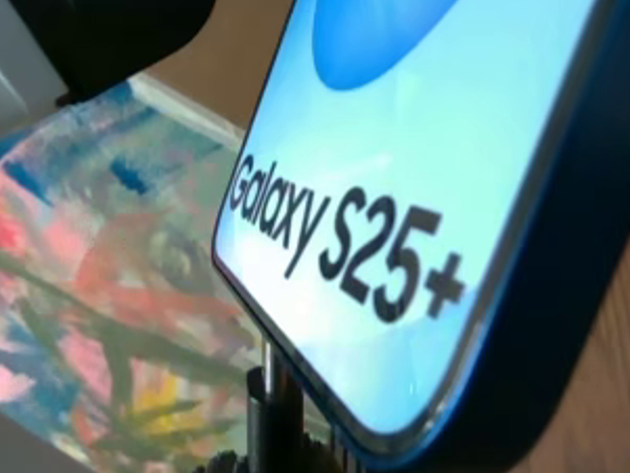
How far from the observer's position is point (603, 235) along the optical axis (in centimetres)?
4.0

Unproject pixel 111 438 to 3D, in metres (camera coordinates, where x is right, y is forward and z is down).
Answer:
(-0.425, 1.376, 0.422)

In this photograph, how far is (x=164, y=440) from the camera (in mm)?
1358

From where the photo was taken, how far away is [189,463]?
1.406m

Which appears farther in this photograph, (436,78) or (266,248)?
(266,248)

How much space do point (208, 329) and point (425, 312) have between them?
1103 millimetres

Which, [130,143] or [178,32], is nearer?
[178,32]

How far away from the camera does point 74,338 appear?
1178 mm

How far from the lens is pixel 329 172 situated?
0.228ft

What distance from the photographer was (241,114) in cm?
82.9

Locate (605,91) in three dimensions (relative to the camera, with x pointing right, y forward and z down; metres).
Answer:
(0.016, 0.039, -0.008)

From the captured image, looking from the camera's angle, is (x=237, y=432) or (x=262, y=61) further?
(x=237, y=432)

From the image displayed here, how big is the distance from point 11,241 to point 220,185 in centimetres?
37.4

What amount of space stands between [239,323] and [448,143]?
1075 millimetres

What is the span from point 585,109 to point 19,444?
14.12 inches

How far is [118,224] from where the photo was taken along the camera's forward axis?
993 millimetres

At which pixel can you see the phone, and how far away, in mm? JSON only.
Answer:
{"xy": [448, 151], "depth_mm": 50}

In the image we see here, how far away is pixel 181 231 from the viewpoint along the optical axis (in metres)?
0.991
